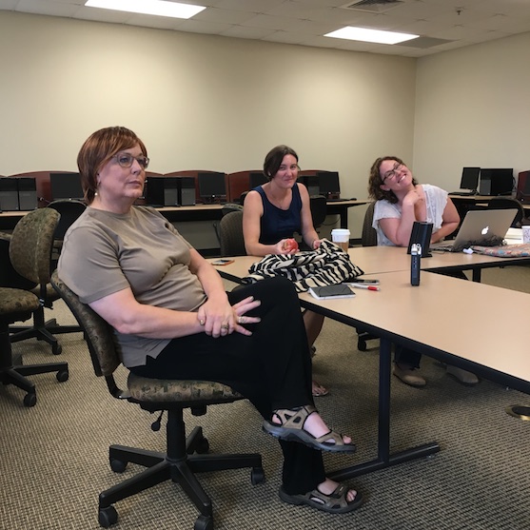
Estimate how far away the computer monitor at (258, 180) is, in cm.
685.9
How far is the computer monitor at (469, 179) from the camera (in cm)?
717.6
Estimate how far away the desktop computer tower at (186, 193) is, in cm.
619.5
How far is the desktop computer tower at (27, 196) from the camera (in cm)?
546.1
